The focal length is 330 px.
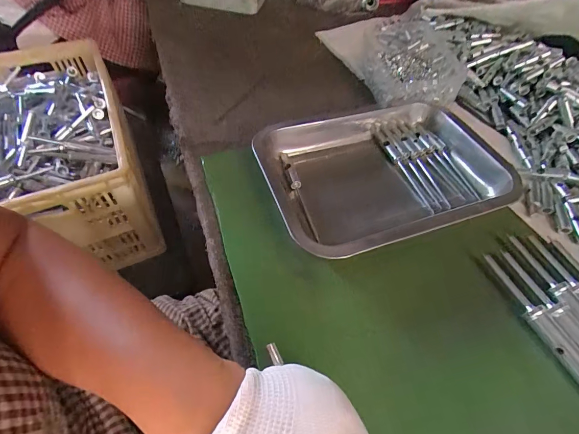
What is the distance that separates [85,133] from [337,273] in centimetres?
56.3

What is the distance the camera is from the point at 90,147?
589 mm

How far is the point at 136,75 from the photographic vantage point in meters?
1.02

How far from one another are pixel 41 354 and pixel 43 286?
0.04 metres

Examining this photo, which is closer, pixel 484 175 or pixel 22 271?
pixel 22 271

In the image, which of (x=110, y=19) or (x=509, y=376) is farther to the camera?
(x=110, y=19)

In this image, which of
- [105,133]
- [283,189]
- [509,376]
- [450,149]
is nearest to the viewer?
[509,376]

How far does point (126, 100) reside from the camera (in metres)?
1.17

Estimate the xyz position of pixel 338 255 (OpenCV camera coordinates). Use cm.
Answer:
(4.2, 3.3, 28.4)

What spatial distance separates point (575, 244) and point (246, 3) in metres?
0.69

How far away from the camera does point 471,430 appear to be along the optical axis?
9.67 inches

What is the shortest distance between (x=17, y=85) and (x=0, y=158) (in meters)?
0.21

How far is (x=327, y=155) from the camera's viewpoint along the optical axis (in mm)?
410

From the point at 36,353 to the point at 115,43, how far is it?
880 millimetres

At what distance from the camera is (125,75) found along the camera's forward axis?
1.04m

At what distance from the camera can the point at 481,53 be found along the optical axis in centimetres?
51.4

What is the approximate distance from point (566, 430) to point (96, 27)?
1099 mm

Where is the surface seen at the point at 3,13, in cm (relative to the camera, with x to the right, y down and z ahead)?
(-69.6, -49.5, 80.2)

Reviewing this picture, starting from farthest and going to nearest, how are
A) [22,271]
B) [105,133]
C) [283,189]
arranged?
1. [105,133]
2. [283,189]
3. [22,271]

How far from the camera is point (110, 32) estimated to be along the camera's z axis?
2.698 feet

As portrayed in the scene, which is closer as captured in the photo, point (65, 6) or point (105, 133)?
point (105, 133)

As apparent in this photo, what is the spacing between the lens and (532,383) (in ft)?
0.86

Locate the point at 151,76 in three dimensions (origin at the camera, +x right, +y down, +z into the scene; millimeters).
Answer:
(-412, -421, 985)
